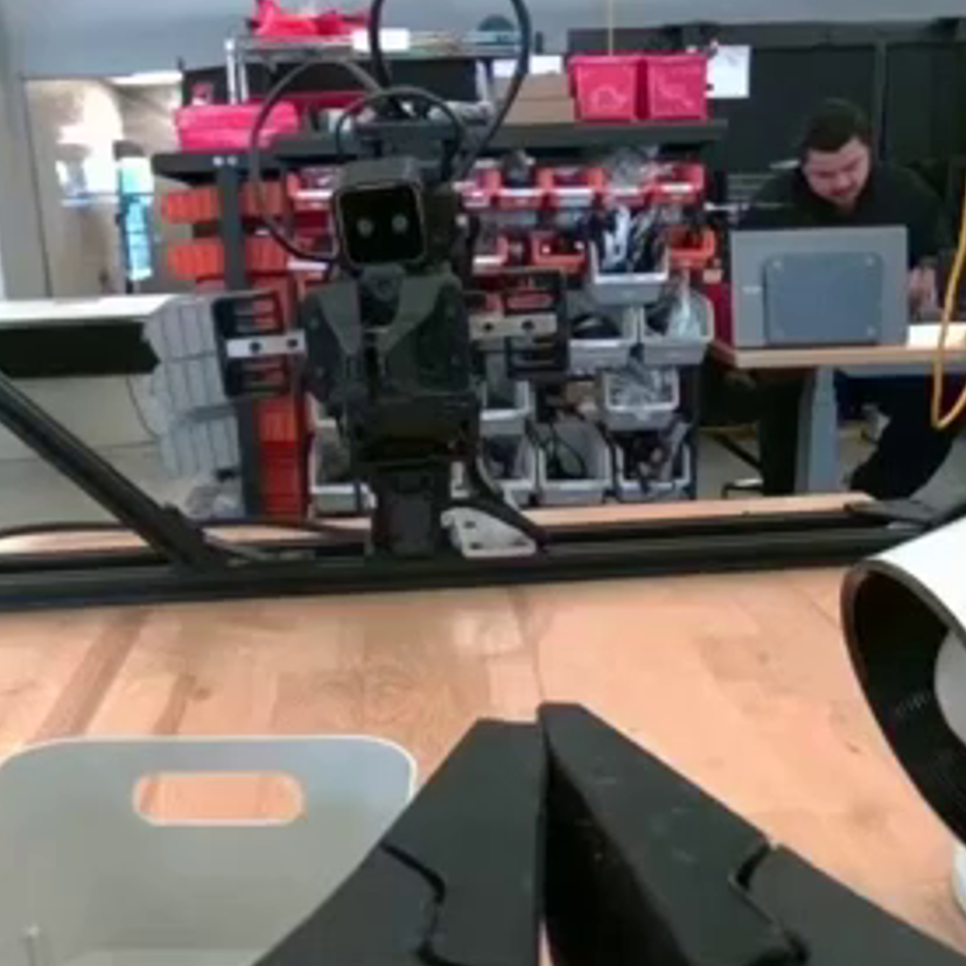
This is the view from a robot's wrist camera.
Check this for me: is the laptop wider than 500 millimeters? no
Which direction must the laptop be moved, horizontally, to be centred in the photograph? left
